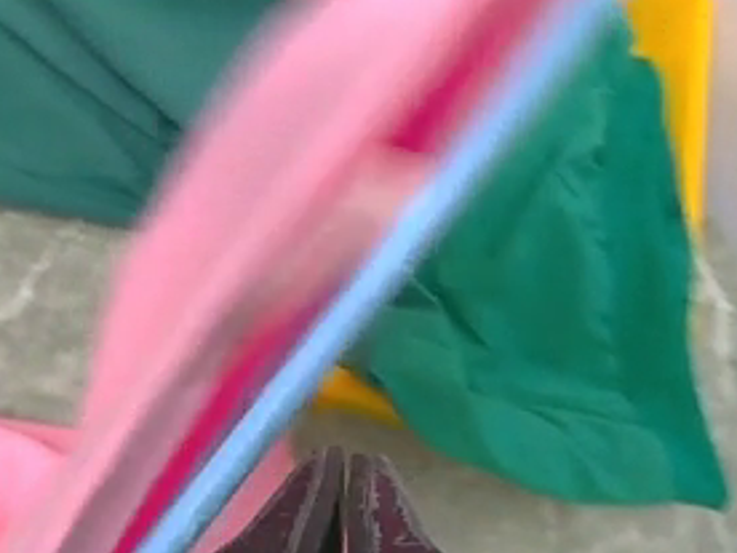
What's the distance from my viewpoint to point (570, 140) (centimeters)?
62.6 cm
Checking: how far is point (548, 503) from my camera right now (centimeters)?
58.7 cm
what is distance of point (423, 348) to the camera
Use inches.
19.6 in
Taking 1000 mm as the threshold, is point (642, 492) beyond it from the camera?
no
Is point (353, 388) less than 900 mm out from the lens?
yes
